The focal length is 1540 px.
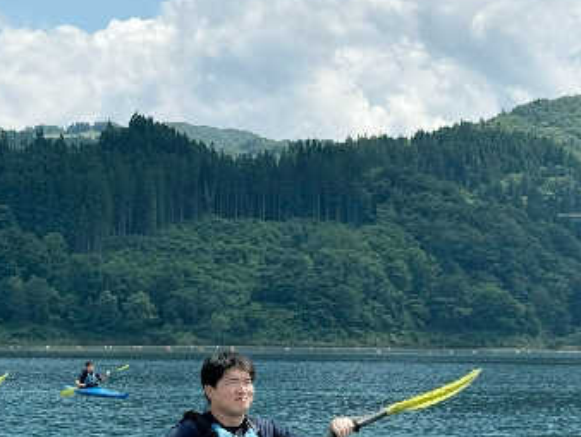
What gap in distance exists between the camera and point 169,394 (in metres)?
77.1

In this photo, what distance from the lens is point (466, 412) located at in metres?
65.1

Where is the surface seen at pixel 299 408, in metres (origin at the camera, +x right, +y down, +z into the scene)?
(0.39, 8.12, 66.56)

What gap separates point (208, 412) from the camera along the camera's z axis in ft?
55.0

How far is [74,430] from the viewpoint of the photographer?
1915 inches

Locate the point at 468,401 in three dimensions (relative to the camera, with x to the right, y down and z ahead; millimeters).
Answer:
(8591, 8847, 75574)

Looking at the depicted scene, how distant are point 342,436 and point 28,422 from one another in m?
39.5

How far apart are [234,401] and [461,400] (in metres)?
62.9

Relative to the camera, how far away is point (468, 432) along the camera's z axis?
5120cm

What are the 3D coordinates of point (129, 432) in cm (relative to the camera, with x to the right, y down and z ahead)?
(-503, 669, 4854)

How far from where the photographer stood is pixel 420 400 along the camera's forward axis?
47.2 ft

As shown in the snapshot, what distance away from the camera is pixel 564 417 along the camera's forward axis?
62.6 metres

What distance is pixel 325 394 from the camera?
80.6 meters

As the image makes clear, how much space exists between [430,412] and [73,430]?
20245mm

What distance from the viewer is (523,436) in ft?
166
